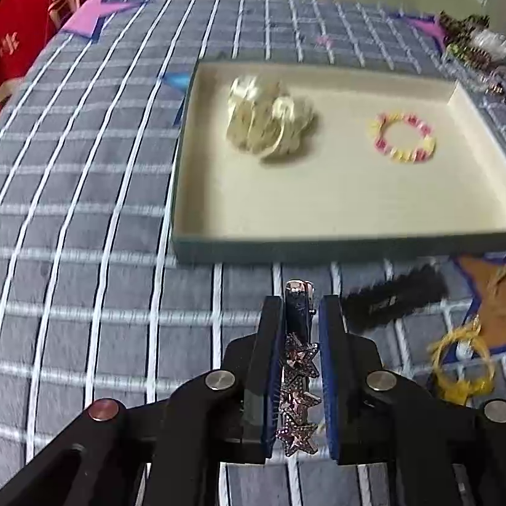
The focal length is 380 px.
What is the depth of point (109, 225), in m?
0.25
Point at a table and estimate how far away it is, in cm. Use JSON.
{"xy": [52, 219], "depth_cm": 24.6}
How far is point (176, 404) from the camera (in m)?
0.06
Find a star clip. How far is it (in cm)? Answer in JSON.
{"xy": [299, 379], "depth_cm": 11.8}
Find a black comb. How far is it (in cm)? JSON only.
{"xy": [391, 296], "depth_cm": 24.8}
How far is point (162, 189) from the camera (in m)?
0.28
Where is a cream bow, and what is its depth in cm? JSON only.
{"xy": [268, 121], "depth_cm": 29.5}
